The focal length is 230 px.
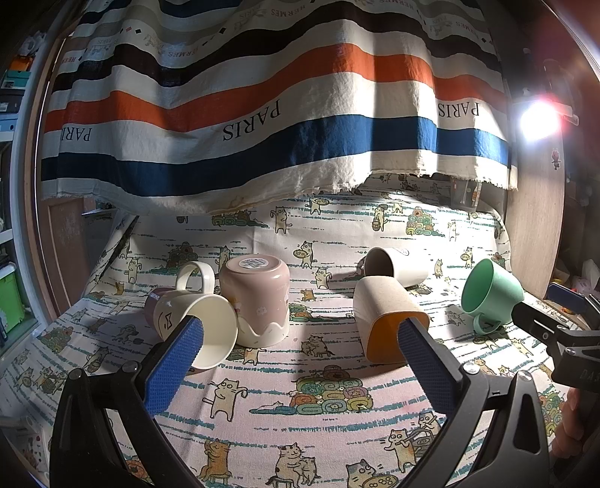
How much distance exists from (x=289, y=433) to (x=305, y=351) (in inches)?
4.27

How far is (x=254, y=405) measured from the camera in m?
0.169

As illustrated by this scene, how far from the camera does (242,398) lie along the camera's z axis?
17.6 cm

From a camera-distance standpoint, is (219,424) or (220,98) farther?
(220,98)

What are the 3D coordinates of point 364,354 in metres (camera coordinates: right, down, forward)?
(0.070, 0.110, 0.222)

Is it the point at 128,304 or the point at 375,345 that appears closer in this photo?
the point at 375,345

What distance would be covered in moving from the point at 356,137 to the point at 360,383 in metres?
0.323

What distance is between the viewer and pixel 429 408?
15.1 centimetres

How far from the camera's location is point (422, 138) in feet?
1.097

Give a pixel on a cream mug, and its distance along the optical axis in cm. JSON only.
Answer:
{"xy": [219, 325], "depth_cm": 23.5}

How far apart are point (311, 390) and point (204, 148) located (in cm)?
40.1

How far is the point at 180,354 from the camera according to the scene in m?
0.085

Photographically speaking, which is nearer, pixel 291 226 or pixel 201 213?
pixel 201 213

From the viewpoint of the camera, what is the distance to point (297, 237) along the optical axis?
1.436 ft

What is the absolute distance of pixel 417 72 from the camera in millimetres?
294

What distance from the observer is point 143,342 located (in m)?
0.230

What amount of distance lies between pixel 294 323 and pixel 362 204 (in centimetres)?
26.5

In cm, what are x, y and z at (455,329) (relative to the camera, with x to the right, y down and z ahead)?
(22.6, 11.4, 26.3)

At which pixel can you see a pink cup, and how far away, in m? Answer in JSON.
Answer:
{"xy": [259, 300], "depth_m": 0.232}
